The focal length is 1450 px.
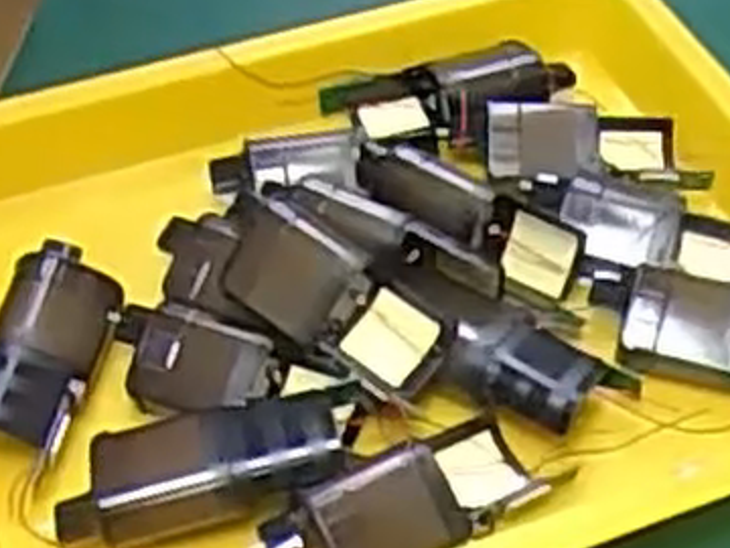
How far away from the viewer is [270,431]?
448 mm

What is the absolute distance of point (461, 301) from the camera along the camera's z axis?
0.495m

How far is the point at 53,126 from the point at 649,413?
0.252m

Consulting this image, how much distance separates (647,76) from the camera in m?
0.574

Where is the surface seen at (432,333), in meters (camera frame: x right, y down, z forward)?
(0.022, 0.020, 0.473)

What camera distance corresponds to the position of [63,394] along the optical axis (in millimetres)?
476

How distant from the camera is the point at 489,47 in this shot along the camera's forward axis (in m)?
0.590

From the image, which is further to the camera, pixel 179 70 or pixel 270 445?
pixel 179 70

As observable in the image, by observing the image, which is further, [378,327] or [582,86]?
[582,86]

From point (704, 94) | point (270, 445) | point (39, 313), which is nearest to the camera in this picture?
point (270, 445)

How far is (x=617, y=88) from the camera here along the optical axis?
577 millimetres

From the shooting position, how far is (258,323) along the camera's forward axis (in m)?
0.482

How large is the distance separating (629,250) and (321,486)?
0.520 feet

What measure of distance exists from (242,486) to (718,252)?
20.9 cm

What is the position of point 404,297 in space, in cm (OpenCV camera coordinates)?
(1.3, 0.8, 47.7)

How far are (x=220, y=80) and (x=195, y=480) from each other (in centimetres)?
19.5

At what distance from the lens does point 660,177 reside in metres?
0.547

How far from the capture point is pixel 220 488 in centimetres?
43.8

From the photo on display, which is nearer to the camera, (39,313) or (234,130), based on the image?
(39,313)

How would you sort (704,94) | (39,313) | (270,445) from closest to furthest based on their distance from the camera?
1. (270,445)
2. (39,313)
3. (704,94)

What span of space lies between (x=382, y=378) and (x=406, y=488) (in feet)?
0.158

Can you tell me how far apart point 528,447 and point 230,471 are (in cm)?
9.9

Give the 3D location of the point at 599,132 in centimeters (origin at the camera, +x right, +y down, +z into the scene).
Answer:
(9.2, -5.5, 56.6)
